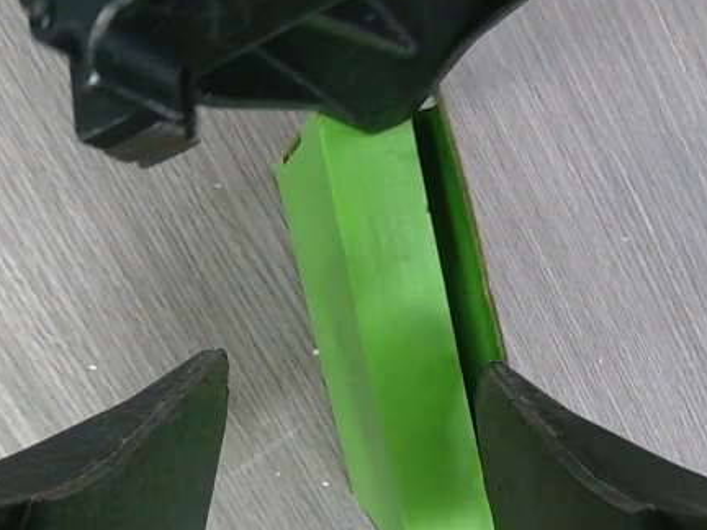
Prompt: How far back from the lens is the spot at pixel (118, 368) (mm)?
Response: Looks like 217 millimetres.

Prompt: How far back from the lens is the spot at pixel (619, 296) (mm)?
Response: Looks like 271 millimetres.

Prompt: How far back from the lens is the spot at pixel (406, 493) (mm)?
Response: Looks like 159 millimetres.

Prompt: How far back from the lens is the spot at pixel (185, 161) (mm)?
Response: Looks like 226 millimetres.

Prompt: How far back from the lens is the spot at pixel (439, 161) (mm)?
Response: Looks like 167 millimetres.

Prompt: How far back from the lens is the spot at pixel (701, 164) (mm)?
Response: Looks like 285 millimetres.

